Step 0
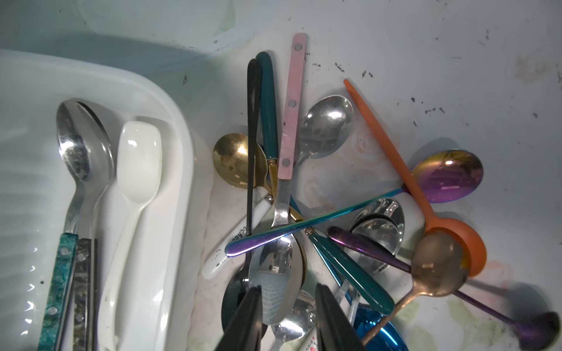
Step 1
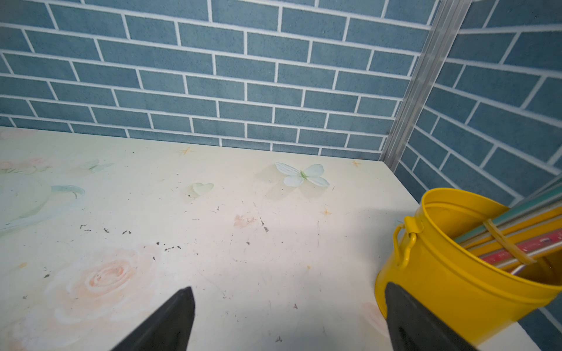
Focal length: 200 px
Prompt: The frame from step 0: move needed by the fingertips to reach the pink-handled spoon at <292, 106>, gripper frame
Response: right by 7 mm, then up by 65 mm, then forward by 112 mm

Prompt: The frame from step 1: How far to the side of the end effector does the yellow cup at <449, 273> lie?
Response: right by 121 mm

